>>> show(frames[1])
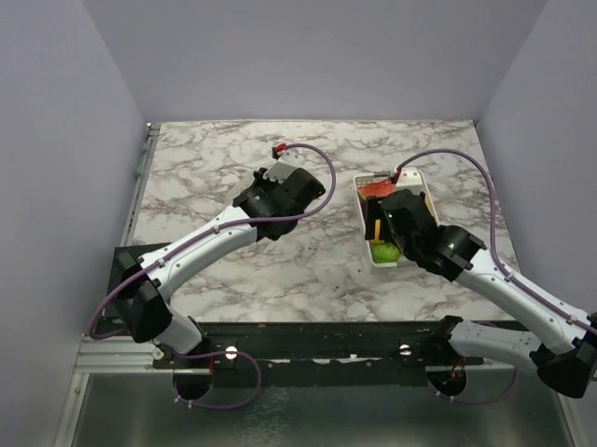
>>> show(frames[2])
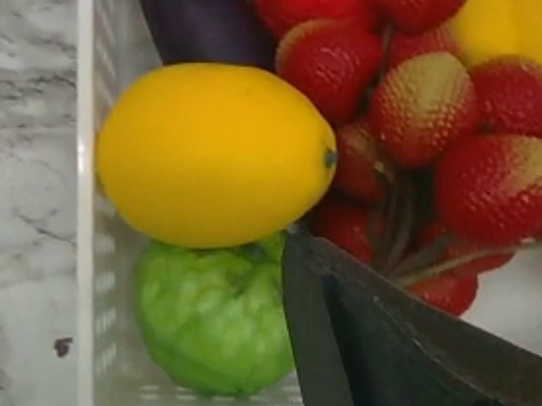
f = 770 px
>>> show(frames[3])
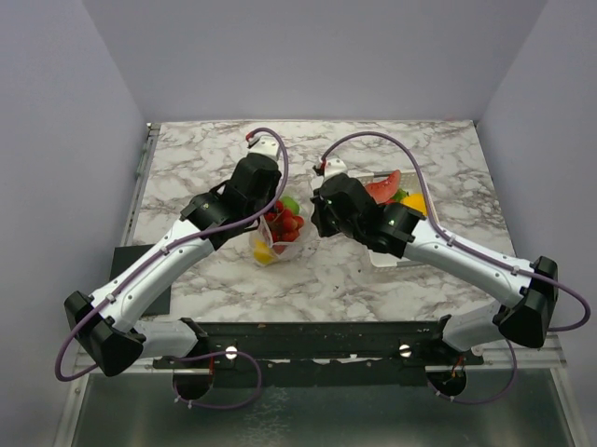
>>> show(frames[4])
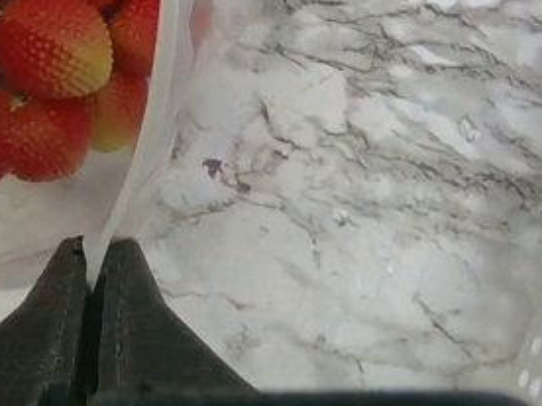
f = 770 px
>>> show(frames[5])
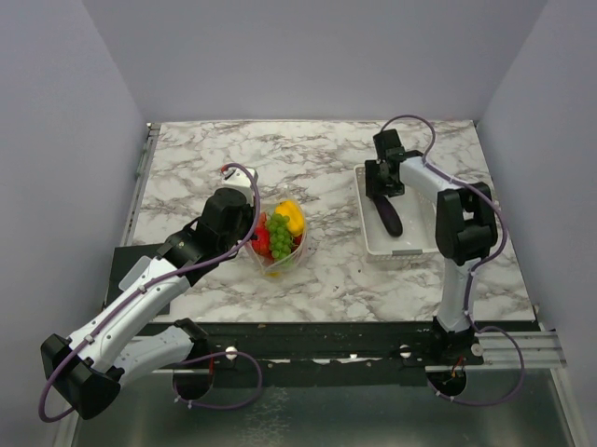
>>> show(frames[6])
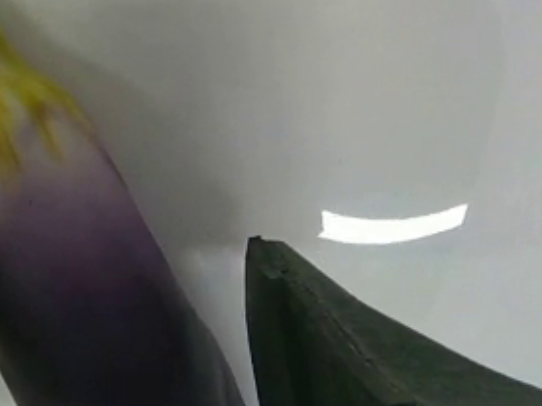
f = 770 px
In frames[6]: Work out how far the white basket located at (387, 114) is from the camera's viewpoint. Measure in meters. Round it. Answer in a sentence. The depth is 0.16 meters.
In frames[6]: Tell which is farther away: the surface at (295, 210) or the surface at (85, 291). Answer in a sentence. The more distant is the surface at (295, 210).
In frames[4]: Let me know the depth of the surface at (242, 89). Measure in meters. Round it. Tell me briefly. Around 0.36 meters.
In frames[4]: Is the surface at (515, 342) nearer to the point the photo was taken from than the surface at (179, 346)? no
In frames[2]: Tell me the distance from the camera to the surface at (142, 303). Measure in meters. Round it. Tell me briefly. Roughly 0.28 meters.
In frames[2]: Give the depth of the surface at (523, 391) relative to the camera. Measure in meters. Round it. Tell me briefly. Around 0.08 meters.
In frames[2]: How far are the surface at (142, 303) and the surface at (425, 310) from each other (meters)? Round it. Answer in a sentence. It's about 0.19 meters.
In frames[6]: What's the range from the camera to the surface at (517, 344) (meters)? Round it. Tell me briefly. Around 0.19 meters.
